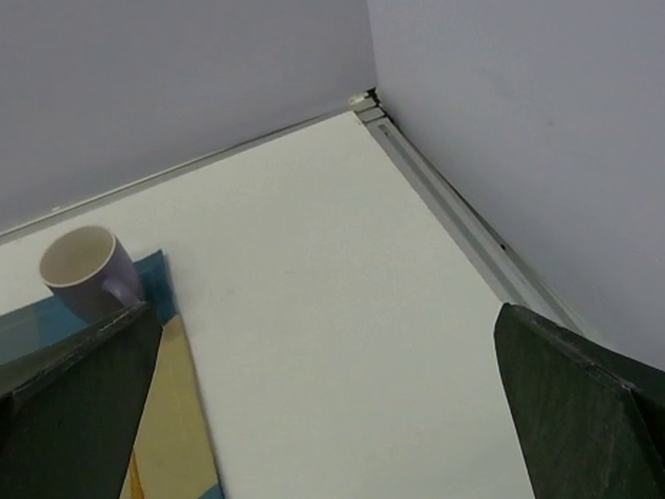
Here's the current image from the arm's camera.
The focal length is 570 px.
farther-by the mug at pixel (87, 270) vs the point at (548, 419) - 18.2 inches
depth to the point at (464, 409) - 19.0 inches
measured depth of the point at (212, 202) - 28.2 inches
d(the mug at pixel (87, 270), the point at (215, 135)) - 11.9 inches
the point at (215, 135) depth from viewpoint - 31.4 inches
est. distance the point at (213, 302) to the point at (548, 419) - 20.6 inches
